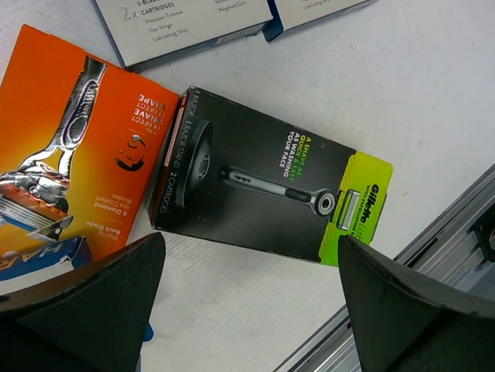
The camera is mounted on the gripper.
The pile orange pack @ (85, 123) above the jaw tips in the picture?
Yes.
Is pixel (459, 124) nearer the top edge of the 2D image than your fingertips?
Yes.
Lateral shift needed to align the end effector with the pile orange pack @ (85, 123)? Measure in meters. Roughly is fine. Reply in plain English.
Measured left/right from the fingertips, the pile orange pack @ (85, 123) sits 0.11 m left.
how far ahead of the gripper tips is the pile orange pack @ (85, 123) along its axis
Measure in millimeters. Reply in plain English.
The axial distance from the jaws to the pile orange pack @ (85, 123) is 92 mm.
